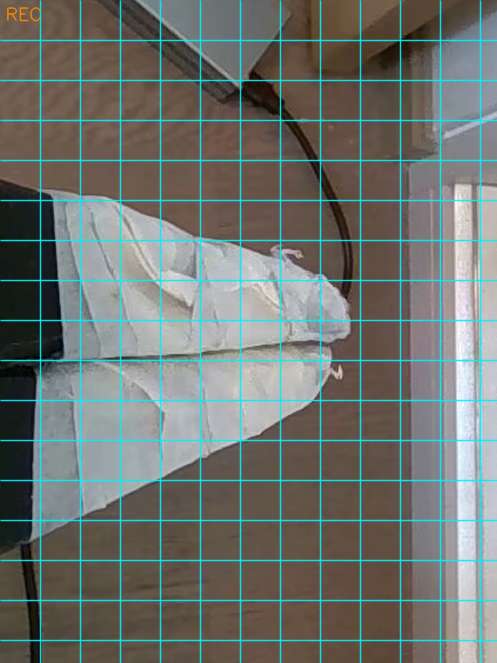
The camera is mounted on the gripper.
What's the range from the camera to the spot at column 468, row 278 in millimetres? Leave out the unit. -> 787
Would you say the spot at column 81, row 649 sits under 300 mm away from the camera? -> no
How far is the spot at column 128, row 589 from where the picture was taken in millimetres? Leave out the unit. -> 726
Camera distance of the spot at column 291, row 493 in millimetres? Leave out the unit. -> 787
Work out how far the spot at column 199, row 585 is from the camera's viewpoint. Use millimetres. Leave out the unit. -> 751
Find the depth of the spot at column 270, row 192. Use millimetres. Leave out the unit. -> 773
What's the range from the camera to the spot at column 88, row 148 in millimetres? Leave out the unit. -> 700
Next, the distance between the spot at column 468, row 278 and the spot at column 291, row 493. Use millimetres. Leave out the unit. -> 281
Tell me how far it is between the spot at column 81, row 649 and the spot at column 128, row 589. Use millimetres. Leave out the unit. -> 61
